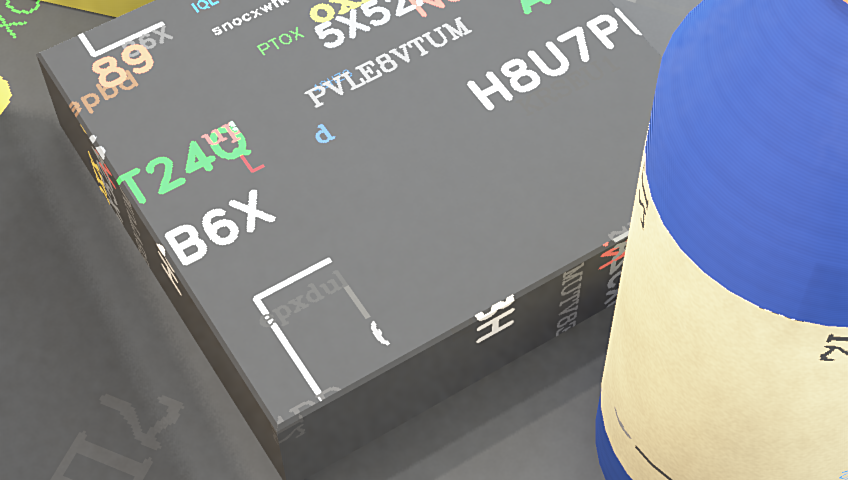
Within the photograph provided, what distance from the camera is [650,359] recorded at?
9.88 inches

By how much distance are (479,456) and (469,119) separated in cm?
6.9

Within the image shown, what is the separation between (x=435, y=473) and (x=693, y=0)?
13.8 cm

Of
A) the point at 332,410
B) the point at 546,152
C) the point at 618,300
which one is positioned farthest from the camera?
the point at 546,152

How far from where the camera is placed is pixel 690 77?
21.0cm

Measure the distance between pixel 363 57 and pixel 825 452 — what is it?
132 mm

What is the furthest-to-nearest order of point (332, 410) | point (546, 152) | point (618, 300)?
point (546, 152), point (332, 410), point (618, 300)

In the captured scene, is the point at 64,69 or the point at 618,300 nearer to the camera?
the point at 618,300

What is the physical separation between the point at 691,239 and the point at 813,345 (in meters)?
0.023

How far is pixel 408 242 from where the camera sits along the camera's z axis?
11.84 inches

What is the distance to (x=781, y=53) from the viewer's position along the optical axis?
19.4 centimetres

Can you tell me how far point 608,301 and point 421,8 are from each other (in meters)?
0.075

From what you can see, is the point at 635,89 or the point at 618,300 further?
the point at 635,89

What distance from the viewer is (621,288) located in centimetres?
26.1

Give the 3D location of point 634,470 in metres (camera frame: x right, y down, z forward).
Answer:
(0.039, 0.042, 0.282)

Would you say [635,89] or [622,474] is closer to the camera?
[622,474]

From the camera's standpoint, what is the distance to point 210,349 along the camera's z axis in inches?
12.01

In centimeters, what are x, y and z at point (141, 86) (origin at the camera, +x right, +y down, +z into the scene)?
(-5.9, -3.2, 32.3)

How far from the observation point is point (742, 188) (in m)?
0.204

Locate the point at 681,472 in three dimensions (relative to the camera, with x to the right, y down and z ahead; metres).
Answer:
(0.045, 0.040, 0.267)

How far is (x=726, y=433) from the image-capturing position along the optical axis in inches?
9.78

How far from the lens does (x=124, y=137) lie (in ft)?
1.036

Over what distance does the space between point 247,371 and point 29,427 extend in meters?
0.054
